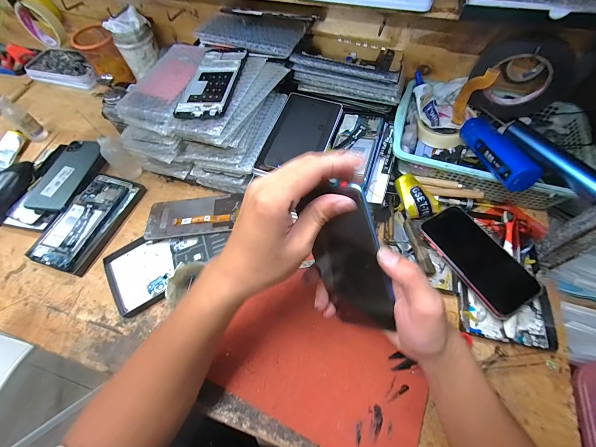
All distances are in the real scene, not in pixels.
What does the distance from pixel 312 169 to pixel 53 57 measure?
0.820 meters

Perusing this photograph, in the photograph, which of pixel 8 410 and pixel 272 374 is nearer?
pixel 272 374

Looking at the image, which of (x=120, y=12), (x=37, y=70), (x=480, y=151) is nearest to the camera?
(x=480, y=151)

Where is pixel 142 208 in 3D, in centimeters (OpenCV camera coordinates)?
(-26.7, -2.6, 47.3)

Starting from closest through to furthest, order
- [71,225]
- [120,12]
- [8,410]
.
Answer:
[71,225]
[120,12]
[8,410]

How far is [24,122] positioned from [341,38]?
61.2 centimetres

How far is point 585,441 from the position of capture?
1.044ft

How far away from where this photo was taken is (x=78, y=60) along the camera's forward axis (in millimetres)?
635

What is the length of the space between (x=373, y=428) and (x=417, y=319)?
0.159 meters

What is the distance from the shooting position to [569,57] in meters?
0.368

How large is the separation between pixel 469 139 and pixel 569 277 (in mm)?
311

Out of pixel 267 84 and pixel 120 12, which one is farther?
pixel 120 12

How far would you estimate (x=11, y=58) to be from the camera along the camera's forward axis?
670mm

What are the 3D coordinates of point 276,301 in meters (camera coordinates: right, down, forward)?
(-0.029, 0.107, 0.377)

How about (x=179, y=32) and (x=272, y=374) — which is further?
(x=179, y=32)

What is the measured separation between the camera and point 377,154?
1.415ft

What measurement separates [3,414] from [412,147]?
142.9 cm

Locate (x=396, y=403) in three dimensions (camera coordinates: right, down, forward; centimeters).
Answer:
(11.1, 20.2, 31.0)

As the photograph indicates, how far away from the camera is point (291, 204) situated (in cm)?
20.5

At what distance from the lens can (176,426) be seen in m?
0.280

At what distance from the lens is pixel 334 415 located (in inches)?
12.13

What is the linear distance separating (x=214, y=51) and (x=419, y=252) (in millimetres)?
432

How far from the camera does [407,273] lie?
225 mm
